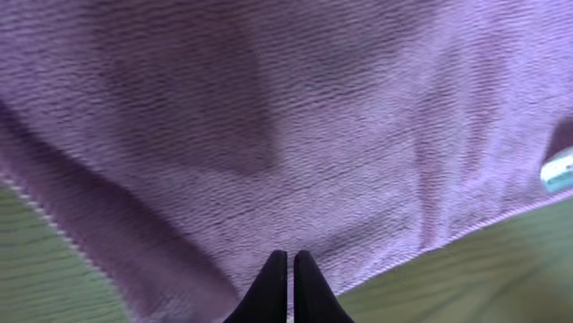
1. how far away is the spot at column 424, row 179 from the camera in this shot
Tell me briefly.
14.8 centimetres or so.
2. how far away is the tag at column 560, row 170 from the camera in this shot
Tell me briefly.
17.2 centimetres or so.
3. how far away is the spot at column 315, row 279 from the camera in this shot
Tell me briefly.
7.1 centimetres or so.
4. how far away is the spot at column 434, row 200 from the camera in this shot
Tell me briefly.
15.4 centimetres or so.
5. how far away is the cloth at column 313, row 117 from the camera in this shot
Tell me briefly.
11.9 centimetres or so.
